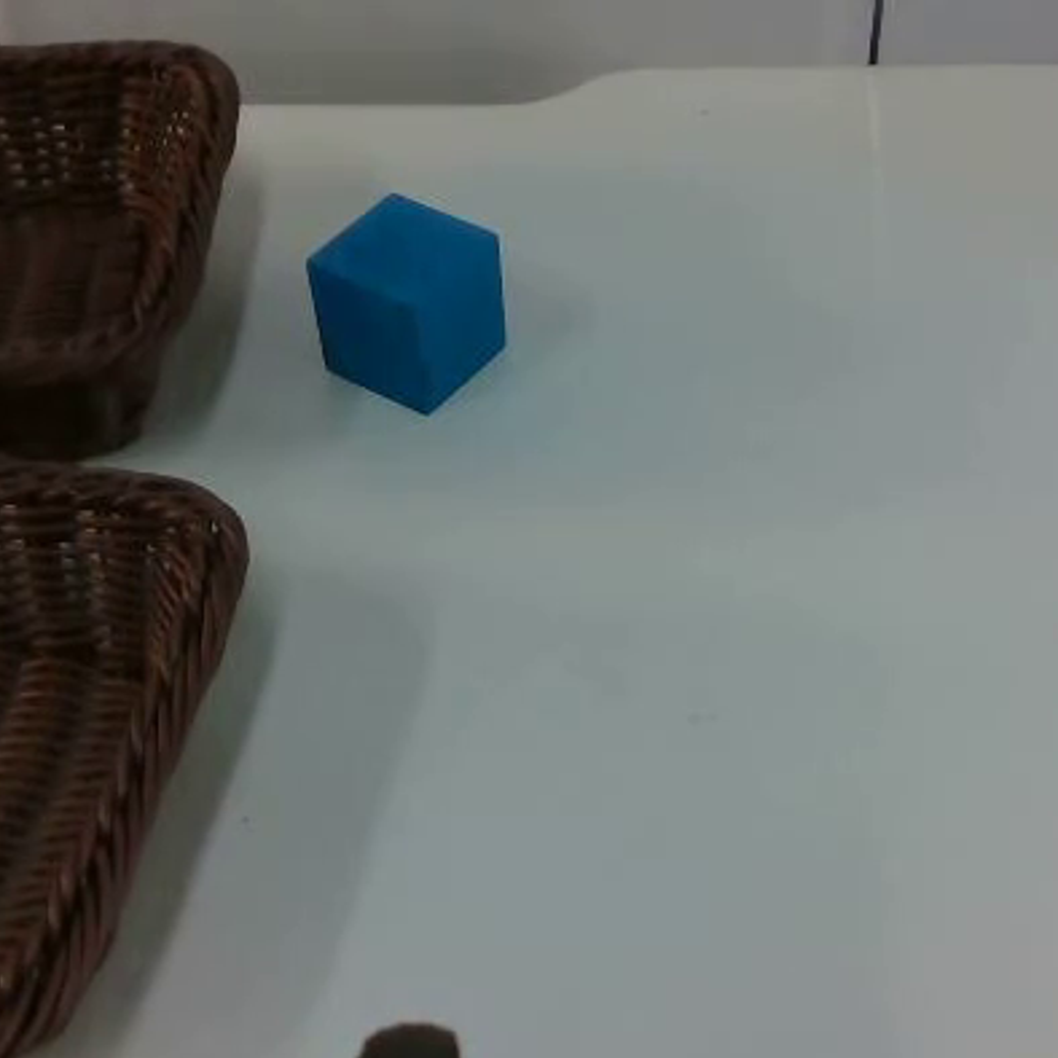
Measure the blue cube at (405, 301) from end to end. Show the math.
Actual size ≈ 7.7 cm
Opposite edges: (307, 262), (504, 341)
Size in pixels = √((504 − 307)² + (341 − 262)²) = 212 px
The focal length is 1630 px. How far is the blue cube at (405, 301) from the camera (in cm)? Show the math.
Depth = focal length × actual size ÷ size in pixels = 1630 × 7.7 ÷ 212 = 59.2 cm
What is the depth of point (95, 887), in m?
0.40
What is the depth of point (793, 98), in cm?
70.8
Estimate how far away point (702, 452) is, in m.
0.57
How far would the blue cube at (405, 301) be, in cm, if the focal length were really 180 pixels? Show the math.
Depth = focal length × actual size ÷ size in pixels = 180 × 7.7 ÷ 212 = 6.5 cm
